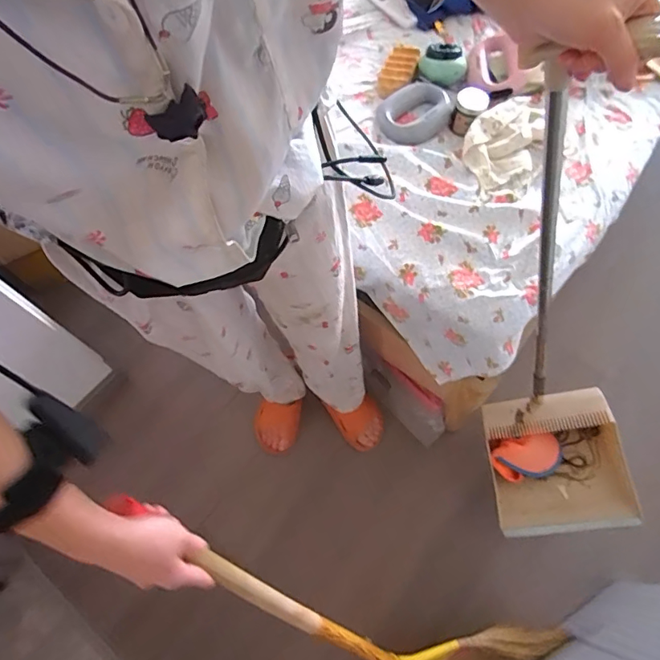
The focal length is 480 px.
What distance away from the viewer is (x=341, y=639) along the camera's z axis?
2.228ft

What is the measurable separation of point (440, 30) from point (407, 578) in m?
1.243

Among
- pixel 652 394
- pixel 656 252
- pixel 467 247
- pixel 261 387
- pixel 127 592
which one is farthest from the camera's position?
pixel 656 252

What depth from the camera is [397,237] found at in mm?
862

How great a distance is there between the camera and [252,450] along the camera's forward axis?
121.4 cm

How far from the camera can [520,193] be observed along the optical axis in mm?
859

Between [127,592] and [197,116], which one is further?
[127,592]

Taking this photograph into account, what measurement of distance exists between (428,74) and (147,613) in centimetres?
125.4

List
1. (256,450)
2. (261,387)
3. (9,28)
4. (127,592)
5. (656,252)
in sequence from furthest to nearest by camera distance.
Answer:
(656,252) > (256,450) > (127,592) > (261,387) > (9,28)

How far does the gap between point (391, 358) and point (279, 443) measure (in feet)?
1.175

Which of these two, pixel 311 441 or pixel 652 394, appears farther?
pixel 652 394

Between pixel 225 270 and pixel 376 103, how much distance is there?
2.416 ft

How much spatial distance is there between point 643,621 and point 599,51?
908 millimetres

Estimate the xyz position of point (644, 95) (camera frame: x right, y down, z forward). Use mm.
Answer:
(620, -463, 949)

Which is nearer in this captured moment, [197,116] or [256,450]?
[197,116]

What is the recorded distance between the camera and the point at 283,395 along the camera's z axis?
1.086 meters

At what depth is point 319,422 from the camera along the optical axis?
51.40 inches

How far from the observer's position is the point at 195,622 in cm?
100.8

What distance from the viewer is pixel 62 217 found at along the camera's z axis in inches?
12.43

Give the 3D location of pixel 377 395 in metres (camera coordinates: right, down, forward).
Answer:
(0.121, 0.166, 1.214)

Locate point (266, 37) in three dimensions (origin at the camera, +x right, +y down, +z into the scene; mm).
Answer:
(-37, -170, 283)

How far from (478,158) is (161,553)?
2.617 feet

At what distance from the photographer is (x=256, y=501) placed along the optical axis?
114.5cm
